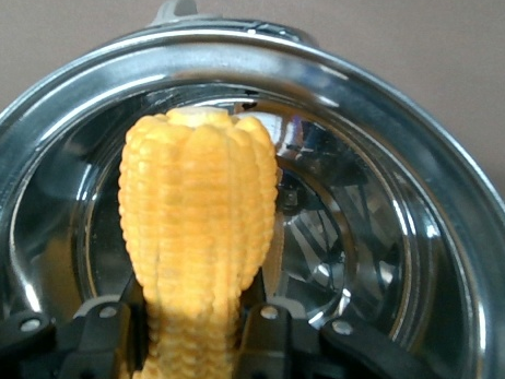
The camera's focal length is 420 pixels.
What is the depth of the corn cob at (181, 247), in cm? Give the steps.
Real span: about 4.4 cm
Edge pixels: (126, 247), (270, 247)
Apparent span = 270 - 126 = 144 px
Depth = focal length * real span / apparent span = 420 * 4.4 / 144 = 12.8 cm
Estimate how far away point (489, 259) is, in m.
0.141
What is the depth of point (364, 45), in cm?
27.3
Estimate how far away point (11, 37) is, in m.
0.317
